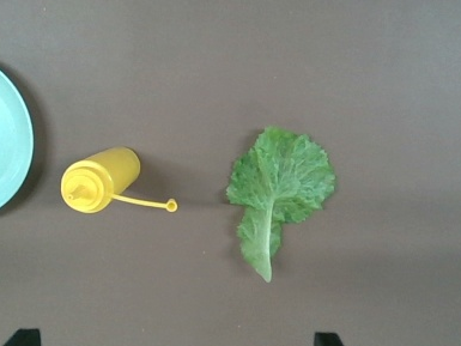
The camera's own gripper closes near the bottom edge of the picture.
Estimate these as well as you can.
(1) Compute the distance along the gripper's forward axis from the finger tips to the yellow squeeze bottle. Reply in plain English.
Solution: Ignoring sideways offset, the yellow squeeze bottle is ahead of the fingertips along the approach axis by 24.4 centimeters.
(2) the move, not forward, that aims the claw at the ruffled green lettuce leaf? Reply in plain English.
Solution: Aiming the tool tip at the ruffled green lettuce leaf without moving forward requires 8.9 centimeters right and 0.5 centimeters up.
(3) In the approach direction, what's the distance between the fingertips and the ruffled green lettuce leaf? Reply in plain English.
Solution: Measured along the approach axis, the fingertips are short of the ruffled green lettuce leaf by 36.7 centimeters.
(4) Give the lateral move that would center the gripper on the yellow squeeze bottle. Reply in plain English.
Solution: Centering the tool tip on the yellow squeeze bottle calls for a sideways translation of 8.3 centimeters left.
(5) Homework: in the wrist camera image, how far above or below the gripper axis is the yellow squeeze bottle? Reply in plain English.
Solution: The up/down move of the end effector in its own frame that lines it up with the yellow squeeze bottle is 2.7 centimeters up.
